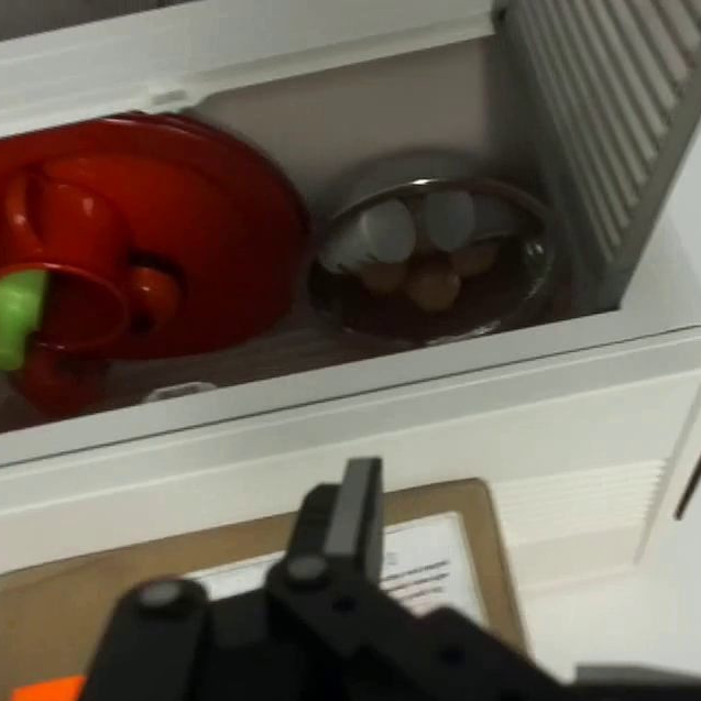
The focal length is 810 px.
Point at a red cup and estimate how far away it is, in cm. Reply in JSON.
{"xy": [79, 237], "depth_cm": 50.9}
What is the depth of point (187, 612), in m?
0.104
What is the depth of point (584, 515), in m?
0.462
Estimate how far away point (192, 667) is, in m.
0.095
